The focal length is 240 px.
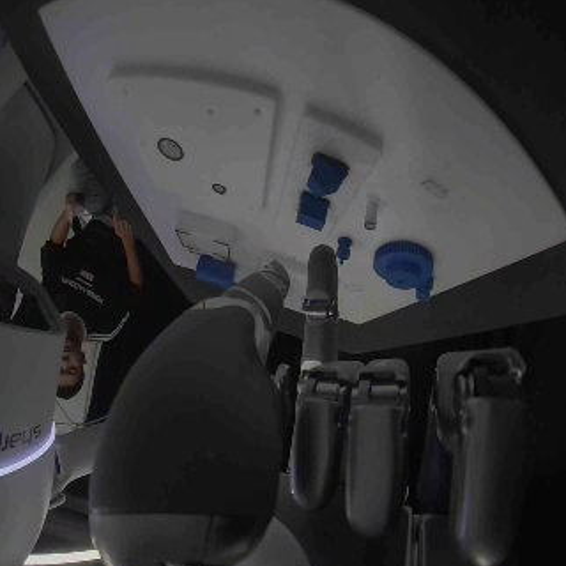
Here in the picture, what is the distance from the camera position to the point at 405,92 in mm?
108

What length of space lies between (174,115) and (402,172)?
157 millimetres

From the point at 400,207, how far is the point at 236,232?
18.5cm

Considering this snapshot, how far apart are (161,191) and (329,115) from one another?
0.193 meters

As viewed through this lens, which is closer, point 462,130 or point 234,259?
point 462,130

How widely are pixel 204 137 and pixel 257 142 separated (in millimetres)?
39

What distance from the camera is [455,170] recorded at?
13.0 centimetres

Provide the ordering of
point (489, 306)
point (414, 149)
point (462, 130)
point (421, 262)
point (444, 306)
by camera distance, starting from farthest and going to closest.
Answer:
1. point (444, 306)
2. point (489, 306)
3. point (421, 262)
4. point (414, 149)
5. point (462, 130)

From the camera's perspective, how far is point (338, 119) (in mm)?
135

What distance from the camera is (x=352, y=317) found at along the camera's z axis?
17.09 inches

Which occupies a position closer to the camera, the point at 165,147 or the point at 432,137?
the point at 432,137

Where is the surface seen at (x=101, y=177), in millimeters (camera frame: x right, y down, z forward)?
(-221, -115, 243)

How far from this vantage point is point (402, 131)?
5.00 inches

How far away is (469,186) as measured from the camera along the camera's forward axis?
134mm

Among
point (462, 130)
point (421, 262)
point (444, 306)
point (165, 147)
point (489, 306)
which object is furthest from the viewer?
point (444, 306)

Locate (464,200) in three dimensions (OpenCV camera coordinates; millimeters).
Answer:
(131, -54, 145)

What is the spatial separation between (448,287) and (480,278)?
4.0 cm

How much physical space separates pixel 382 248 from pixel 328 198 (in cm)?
7.7

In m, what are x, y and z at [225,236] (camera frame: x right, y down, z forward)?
(-0.065, -0.044, 0.268)

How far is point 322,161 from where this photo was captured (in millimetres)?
149

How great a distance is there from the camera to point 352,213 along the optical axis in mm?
202

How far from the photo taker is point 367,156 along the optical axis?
14.1 centimetres

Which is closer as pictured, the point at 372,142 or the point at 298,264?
the point at 372,142
